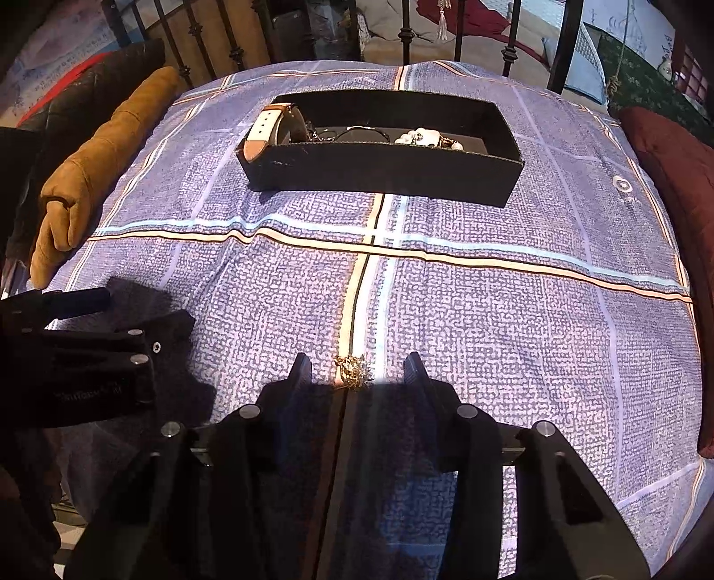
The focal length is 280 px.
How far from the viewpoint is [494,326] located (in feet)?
0.431

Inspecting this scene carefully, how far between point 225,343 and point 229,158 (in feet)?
0.591

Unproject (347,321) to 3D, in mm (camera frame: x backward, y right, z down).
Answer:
(-141, -4, 17)

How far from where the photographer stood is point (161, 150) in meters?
0.259

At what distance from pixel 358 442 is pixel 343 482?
0.067 feet

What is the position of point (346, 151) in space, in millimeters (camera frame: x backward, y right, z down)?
(-159, -6, -87)

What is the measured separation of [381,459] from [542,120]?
0.376m

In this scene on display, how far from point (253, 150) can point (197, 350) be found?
0.419ft

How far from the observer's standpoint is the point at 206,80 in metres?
0.573

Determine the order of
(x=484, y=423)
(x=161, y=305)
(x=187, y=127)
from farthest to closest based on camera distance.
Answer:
1. (x=187, y=127)
2. (x=161, y=305)
3. (x=484, y=423)

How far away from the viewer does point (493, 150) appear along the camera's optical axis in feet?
0.628

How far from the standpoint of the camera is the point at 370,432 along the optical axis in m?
0.111

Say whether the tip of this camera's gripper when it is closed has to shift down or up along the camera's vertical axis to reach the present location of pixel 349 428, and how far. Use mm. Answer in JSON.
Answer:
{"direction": "down", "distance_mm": 27}

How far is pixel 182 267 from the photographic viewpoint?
163mm

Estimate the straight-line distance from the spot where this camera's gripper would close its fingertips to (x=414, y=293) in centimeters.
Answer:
4.9

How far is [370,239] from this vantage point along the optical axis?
0.168 m

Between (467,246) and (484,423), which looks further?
(467,246)

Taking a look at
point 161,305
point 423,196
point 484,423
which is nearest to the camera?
point 484,423

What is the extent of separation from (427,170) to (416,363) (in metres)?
0.122

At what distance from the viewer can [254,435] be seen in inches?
2.70

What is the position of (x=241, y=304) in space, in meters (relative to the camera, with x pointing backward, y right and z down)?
(-0.148, -0.066, 0.009)

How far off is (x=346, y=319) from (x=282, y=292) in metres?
0.041

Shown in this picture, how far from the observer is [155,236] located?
7.09 inches

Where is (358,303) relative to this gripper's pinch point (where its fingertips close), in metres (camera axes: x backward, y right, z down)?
(-0.017, 0.000, -0.028)

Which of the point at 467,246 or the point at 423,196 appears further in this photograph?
the point at 423,196

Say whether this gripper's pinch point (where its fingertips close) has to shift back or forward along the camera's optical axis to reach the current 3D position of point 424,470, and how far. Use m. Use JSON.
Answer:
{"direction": "back", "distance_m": 0.030}

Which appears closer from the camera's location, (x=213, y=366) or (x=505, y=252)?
(x=213, y=366)
